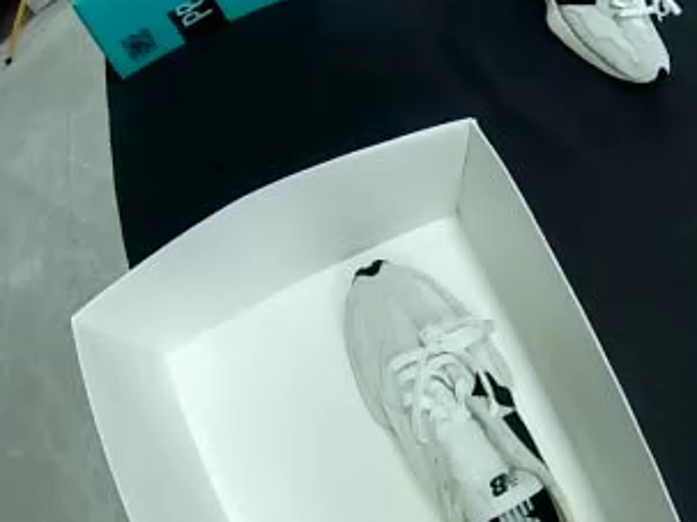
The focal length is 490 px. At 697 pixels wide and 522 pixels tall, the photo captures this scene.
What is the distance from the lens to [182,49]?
1.929ft

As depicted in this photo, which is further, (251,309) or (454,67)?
(454,67)

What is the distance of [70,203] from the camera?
1533 mm

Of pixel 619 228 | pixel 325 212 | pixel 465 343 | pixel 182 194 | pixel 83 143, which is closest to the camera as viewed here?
pixel 465 343

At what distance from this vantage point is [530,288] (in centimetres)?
32.2

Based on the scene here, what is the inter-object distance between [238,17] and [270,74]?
13.8 cm

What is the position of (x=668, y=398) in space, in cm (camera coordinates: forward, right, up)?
(35.0, 28.1, -11.3)

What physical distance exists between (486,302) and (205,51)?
474 millimetres

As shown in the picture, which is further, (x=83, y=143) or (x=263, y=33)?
(x=83, y=143)

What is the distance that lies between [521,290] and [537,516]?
169 millimetres

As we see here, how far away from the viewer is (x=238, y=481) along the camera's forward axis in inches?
14.97

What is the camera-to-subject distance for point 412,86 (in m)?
0.50

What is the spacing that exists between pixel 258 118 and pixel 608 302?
40.3 cm

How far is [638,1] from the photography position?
0.42m

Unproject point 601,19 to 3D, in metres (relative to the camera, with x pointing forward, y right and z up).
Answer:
(0.446, 0.253, 0.289)

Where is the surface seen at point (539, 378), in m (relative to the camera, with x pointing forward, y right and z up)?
(0.370, 0.157, -0.095)

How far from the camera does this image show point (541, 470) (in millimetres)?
267

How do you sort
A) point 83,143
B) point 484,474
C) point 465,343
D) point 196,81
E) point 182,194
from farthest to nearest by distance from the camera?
1. point 83,143
2. point 196,81
3. point 182,194
4. point 465,343
5. point 484,474

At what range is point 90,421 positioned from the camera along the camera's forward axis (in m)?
1.25

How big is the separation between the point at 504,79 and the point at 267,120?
255 mm

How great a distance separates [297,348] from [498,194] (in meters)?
0.21

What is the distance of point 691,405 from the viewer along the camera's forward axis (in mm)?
343

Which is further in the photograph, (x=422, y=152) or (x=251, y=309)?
(x=251, y=309)
